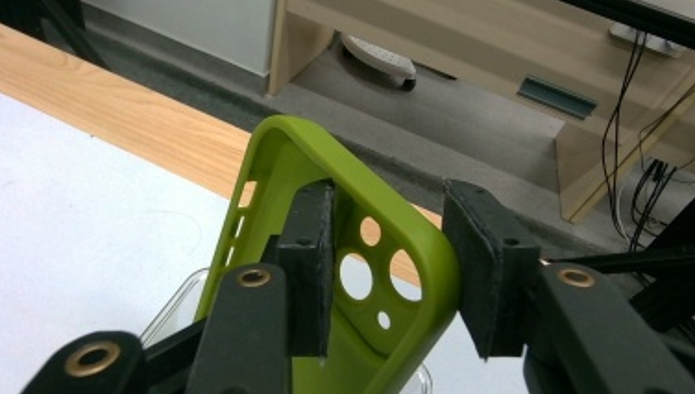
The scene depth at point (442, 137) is 160.0 cm.
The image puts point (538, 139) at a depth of 177.3 cm.
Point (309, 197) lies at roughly 9.4 cm from the camera.
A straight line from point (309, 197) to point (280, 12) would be 136.0 cm long.
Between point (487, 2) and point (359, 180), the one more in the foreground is point (359, 180).
